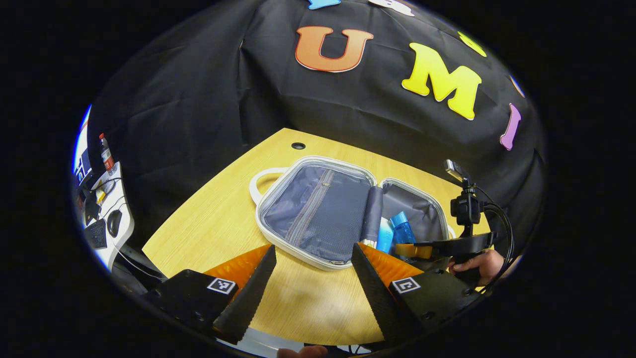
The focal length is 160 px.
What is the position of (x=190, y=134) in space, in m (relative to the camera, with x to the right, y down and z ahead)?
(-0.555, -0.232, 0.492)

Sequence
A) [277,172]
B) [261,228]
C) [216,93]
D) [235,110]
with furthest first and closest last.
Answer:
[235,110], [216,93], [277,172], [261,228]

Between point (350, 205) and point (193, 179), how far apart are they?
0.754 metres

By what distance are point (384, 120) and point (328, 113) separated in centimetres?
22.4

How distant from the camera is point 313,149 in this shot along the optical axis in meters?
0.567

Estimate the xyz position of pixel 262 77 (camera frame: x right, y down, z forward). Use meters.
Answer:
(-0.239, -0.507, 0.514)

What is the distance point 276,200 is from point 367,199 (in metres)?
0.192

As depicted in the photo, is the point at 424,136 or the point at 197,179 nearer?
the point at 424,136

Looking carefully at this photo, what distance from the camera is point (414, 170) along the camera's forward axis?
58.9 cm

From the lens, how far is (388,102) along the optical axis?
470 millimetres

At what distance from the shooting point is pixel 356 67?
0.420 metres

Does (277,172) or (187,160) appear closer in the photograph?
(277,172)

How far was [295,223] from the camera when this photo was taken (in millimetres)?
260

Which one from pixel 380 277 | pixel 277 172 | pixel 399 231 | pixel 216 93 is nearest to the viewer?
pixel 380 277

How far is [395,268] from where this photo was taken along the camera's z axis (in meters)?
0.088

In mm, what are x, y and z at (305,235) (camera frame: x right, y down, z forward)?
(-19, 102, 244)

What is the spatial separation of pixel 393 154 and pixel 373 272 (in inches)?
24.46

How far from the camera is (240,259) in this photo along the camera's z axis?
3.95 inches

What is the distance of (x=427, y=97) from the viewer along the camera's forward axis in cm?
39.3

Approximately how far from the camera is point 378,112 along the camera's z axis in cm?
51.1

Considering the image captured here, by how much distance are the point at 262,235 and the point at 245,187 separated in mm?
148

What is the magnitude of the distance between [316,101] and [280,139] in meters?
0.224

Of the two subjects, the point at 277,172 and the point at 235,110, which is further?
the point at 235,110
